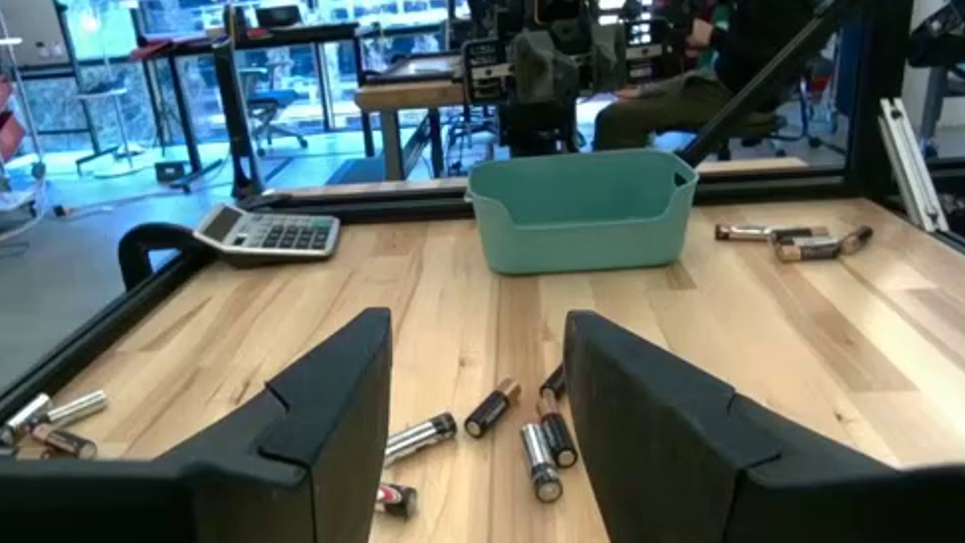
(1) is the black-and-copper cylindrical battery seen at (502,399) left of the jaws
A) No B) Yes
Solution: A
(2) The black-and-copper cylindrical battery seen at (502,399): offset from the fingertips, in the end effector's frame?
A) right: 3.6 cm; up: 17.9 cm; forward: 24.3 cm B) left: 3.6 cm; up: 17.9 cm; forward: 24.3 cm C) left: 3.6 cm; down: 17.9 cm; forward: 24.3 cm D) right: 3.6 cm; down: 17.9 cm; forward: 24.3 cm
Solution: D
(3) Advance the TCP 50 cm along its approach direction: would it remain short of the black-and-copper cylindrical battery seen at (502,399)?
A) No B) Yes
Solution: A
